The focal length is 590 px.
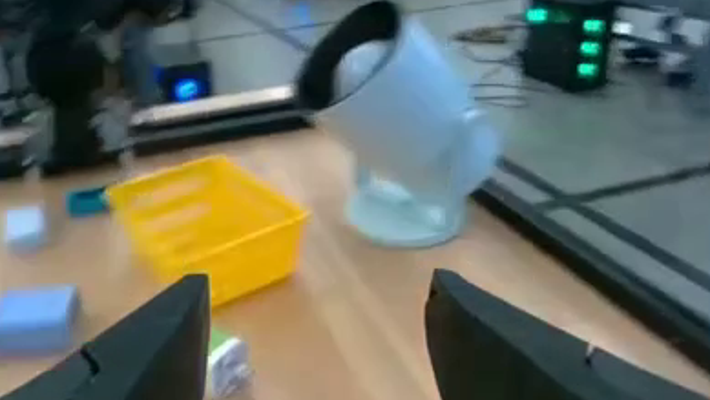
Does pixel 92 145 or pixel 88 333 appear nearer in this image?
pixel 88 333

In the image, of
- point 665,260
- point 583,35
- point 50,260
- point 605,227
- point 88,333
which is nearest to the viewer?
point 88,333

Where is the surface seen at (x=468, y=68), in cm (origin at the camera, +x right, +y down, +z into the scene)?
(73.1, -87.4, 408.8)

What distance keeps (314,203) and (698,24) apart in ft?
11.42

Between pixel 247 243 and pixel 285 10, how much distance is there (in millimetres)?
5163

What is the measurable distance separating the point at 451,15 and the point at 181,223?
4.74m

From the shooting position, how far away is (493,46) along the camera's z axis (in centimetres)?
444.9

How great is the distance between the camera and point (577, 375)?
0.234 feet

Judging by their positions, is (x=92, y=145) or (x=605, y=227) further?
(x=605, y=227)

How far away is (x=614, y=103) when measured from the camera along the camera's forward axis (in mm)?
3394

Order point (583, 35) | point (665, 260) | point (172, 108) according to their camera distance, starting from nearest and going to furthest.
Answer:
point (172, 108) → point (665, 260) → point (583, 35)

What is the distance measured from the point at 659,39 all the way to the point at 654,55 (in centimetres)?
13.3

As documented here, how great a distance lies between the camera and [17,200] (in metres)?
0.59

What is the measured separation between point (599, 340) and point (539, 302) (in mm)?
48

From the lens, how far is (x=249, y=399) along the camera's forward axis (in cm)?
35.2

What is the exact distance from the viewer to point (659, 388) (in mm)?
70

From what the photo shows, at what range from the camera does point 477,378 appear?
89 mm

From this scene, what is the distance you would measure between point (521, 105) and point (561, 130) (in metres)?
0.40

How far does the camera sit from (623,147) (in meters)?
2.86

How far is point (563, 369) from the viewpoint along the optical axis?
0.07 m

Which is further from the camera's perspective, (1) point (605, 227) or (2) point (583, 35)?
(2) point (583, 35)

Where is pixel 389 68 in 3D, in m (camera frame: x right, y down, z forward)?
(0.022, -0.091, 0.419)

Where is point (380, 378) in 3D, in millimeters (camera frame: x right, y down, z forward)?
(14, 110, 370)
